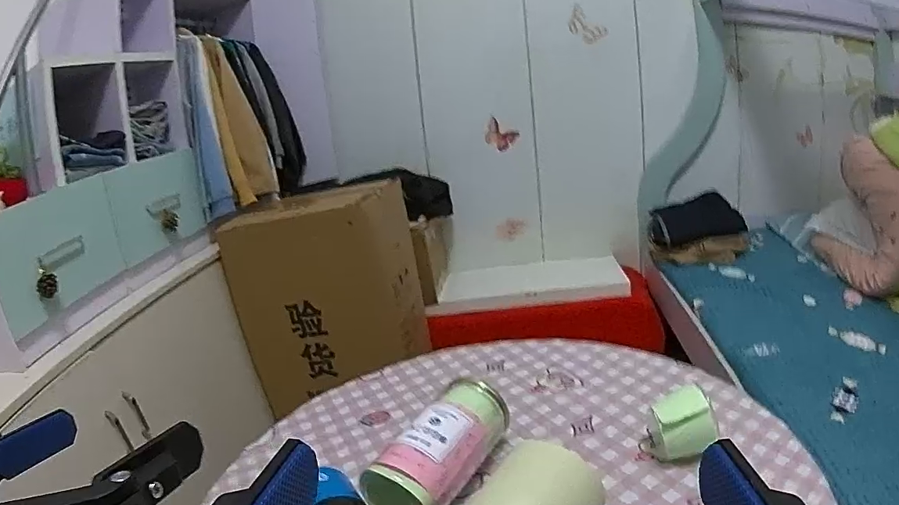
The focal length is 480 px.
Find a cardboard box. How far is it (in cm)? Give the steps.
Location: (431, 236)
Endpoints: (430, 219), (430, 305)
Apparent size = 305 − 219 = 86 px
True size ≈ 29.5 cm
Depth = focal length × true size ÷ apparent size = 480 × 29.5 ÷ 86 = 164.7 cm
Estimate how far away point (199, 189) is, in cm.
113.6
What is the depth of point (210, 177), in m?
1.12
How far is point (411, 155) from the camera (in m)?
1.69
